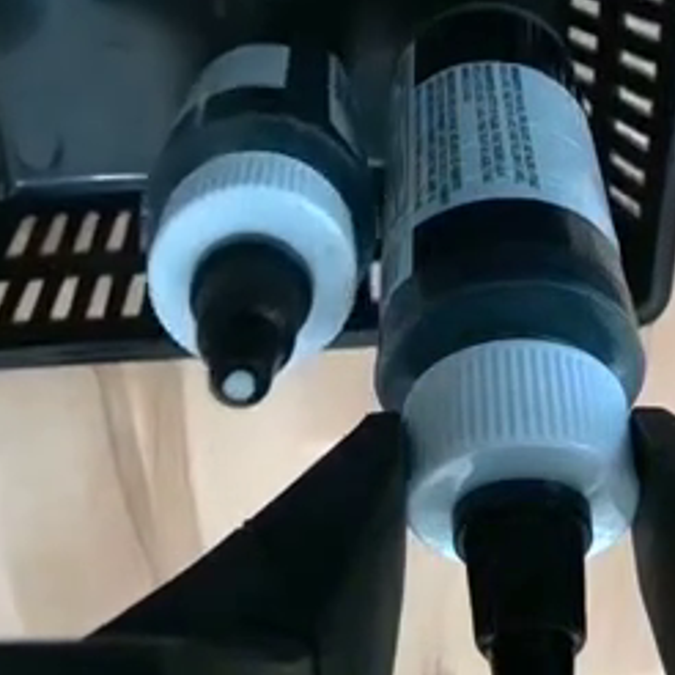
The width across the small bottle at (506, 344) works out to 32mm.
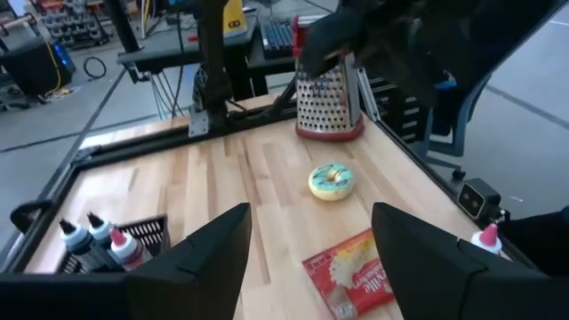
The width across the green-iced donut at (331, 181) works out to 79mm.
